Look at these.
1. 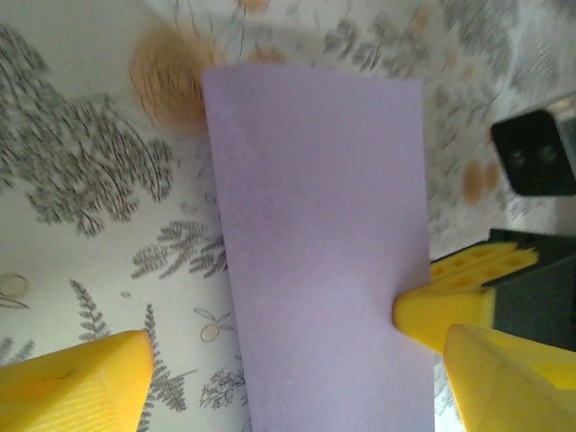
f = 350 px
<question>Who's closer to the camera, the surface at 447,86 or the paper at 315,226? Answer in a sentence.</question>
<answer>In this photo, of the surface at 447,86 and the paper at 315,226, the one closer to the camera is the paper at 315,226.</answer>
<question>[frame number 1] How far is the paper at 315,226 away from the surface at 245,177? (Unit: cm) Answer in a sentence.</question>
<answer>The paper at 315,226 and the surface at 245,177 sit about 3.2 cm from each other.</answer>
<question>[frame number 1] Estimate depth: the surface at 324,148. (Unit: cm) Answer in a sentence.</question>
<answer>The surface at 324,148 lies at roughly 12.9 cm from the camera.</answer>
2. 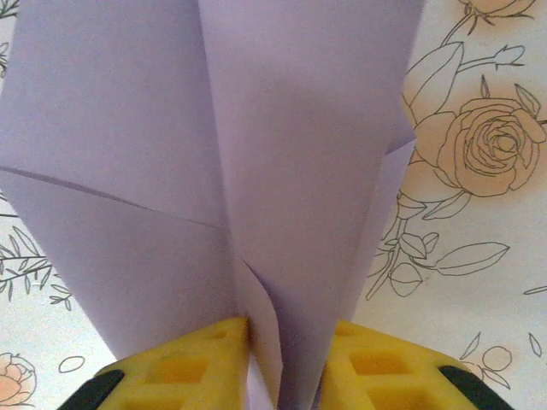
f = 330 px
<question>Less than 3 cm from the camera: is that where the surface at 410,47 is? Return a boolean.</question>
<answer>false</answer>
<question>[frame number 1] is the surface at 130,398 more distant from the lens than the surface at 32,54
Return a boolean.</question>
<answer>false</answer>
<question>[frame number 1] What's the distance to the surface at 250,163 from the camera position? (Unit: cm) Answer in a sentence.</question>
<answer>The distance between the lens and the surface at 250,163 is 12.2 cm.</answer>
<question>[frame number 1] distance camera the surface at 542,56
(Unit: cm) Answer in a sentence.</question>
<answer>The surface at 542,56 lies at roughly 39.4 cm from the camera.</answer>
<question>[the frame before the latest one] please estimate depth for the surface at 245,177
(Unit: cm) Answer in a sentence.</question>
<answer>The camera sees the surface at 245,177 at a depth of 12.3 cm.</answer>
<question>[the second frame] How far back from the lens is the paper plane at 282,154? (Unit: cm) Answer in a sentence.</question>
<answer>The paper plane at 282,154 has a depth from the camera of 7.7 cm.</answer>
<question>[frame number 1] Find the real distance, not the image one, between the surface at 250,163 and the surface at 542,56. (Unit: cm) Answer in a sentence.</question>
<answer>The vector from the surface at 250,163 to the surface at 542,56 has a length of 43.6 cm.</answer>
